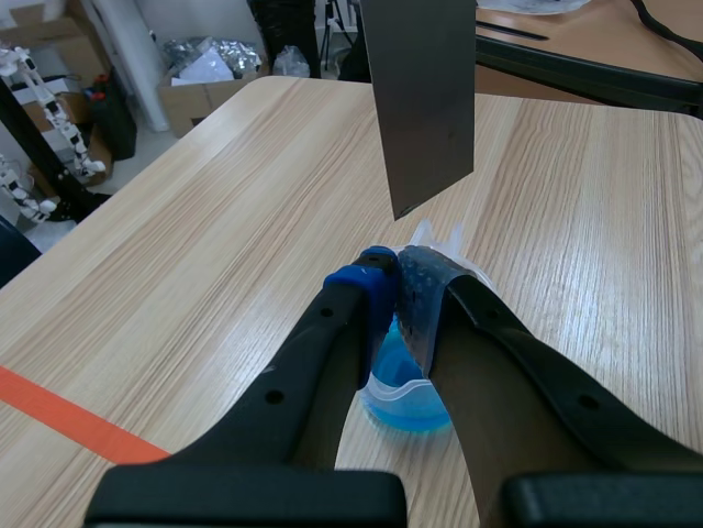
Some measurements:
Q: Find the depth of the surface at 277,63.
A: ~2.34 metres.
Q: Which is farther out, the surface at 194,108 or the surface at 227,188?
A: The surface at 194,108.
Q: Which object, the surface at 503,40 or the surface at 108,100, has more distance to the camera?
A: The surface at 108,100.
Q: The surface at 189,56 or the surface at 49,340: which one is nearer the camera?
A: The surface at 49,340.
Q: In three-dimensional space, how far apart are the surface at 277,63 and the surface at 49,340?
A: ~2.32 metres.
Q: Can you estimate how far the surface at 108,100 is from the surface at 503,40?
A: ~1.98 metres.
